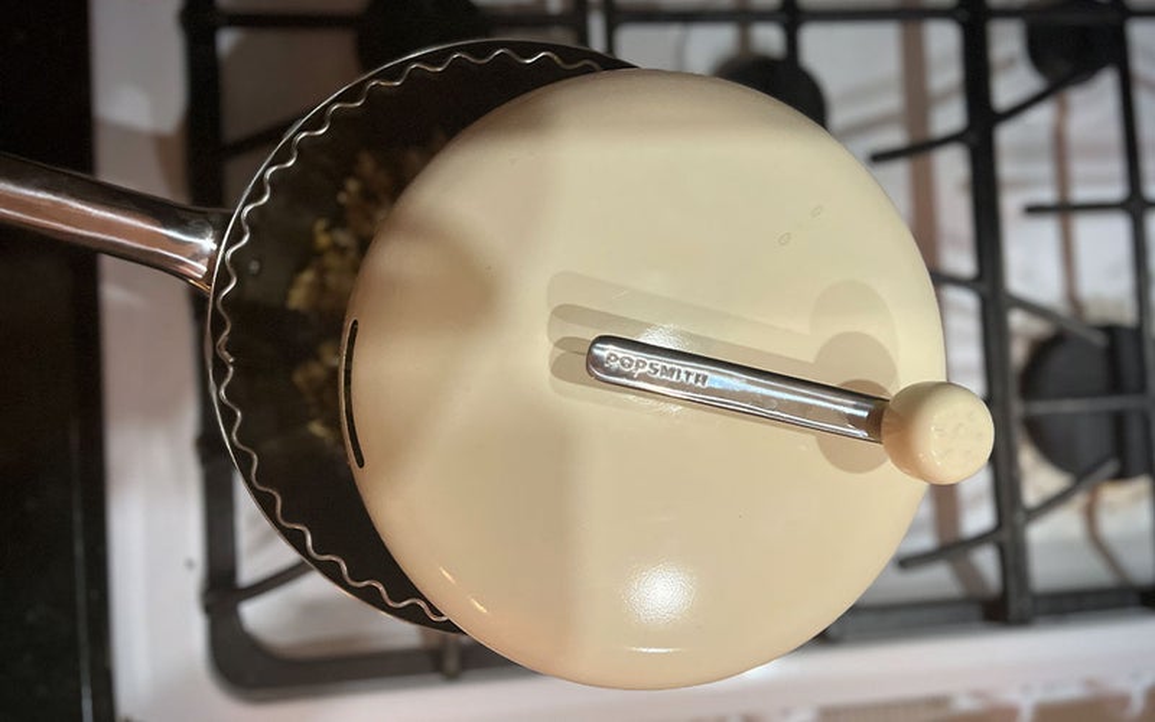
the metal crank handle at (895,423) end-to-end length - 149mm.
width of the gas burner at (1083,387) in scene - 87mm.
farther target (the metal crank handle at (895,423), the gas burner at (1083,387)) - The gas burner.
breadth of the cream popper lid at (664,444) - 230mm.
